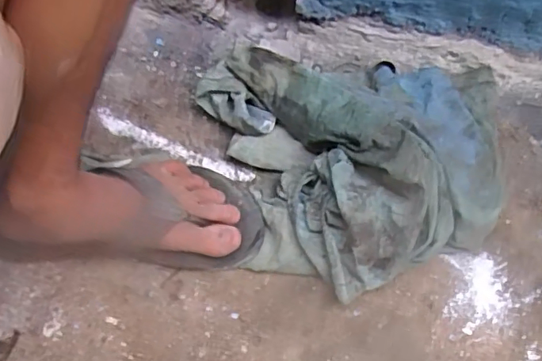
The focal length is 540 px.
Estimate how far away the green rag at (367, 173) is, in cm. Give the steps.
Opposite edges: (194, 99), (496, 99)
Real size ≈ 31.0 cm
Size in pixels = 496 - 194 = 302 px
Distance from the camera = focal length * real size / size in pixels = 540 * 31.0 / 302 = 55.4 cm
